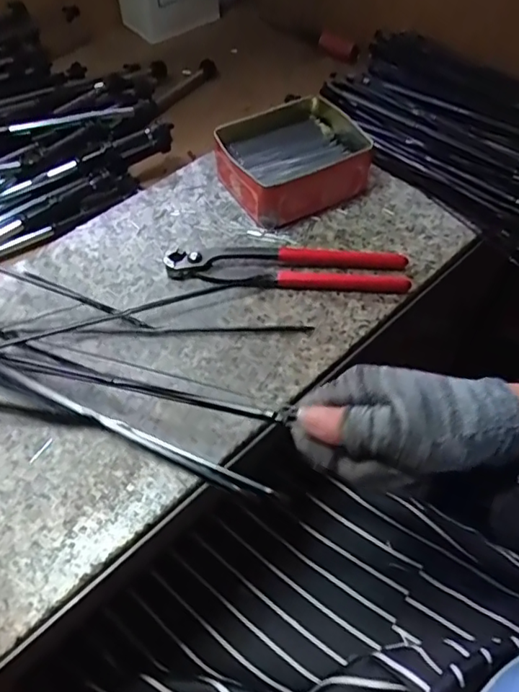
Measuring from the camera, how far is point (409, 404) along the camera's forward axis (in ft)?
0.955

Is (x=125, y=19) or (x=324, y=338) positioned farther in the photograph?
(x=125, y=19)

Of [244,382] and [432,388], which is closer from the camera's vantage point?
[432,388]

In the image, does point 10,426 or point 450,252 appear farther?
point 450,252

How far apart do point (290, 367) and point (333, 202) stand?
0.626 ft

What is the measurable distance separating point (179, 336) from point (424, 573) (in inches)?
10.97

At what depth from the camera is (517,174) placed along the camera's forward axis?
468 millimetres

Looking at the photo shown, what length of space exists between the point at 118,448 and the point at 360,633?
252 millimetres

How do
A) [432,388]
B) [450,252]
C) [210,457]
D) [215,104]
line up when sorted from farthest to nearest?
[215,104], [450,252], [210,457], [432,388]

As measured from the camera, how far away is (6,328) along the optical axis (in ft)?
1.418

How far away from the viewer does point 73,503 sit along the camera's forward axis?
1.147 feet

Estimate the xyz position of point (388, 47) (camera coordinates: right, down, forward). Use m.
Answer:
(0.142, -0.328, 0.605)

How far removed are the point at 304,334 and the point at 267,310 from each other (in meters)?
0.038

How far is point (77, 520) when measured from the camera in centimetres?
34.3

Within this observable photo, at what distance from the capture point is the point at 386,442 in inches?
11.43

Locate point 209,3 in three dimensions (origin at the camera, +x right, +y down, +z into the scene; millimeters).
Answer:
(-69, -469, 752)

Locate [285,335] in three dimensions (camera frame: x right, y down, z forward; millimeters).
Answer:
(20, -8, 424)

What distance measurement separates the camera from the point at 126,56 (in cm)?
75.8

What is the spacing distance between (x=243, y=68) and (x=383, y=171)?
11.29 inches

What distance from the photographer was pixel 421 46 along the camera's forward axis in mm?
590

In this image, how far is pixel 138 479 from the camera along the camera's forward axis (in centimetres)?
35.9

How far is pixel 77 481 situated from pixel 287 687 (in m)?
0.232

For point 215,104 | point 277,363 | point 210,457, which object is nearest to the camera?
point 210,457
